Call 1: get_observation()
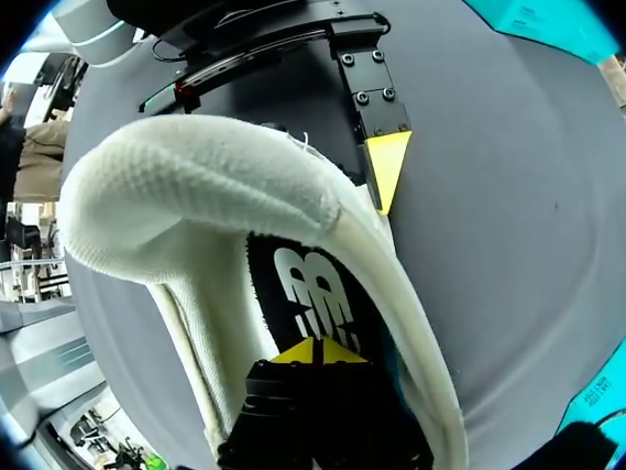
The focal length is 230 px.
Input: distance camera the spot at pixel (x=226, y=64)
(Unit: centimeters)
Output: Approximately 9 cm.
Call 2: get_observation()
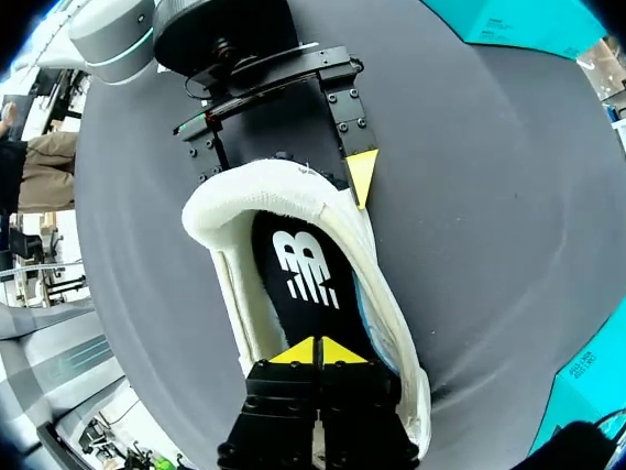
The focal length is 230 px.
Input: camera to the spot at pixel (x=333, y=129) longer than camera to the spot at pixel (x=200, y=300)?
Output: No.
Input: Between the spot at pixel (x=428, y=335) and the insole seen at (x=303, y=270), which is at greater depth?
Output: The spot at pixel (x=428, y=335).
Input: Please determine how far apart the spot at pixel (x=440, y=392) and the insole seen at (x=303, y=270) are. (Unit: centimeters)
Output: Approximately 18 cm.
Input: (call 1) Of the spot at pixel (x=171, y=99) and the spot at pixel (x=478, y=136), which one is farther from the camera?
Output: The spot at pixel (x=478, y=136).
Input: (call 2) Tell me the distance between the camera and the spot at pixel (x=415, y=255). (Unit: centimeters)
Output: Approximately 17 cm.
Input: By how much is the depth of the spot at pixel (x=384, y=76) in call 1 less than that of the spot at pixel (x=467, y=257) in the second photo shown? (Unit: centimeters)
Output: 8 cm.
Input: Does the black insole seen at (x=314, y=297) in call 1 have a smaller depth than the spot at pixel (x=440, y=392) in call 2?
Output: Yes.
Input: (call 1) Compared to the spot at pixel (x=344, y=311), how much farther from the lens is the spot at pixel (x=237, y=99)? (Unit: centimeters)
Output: Approximately 4 cm.
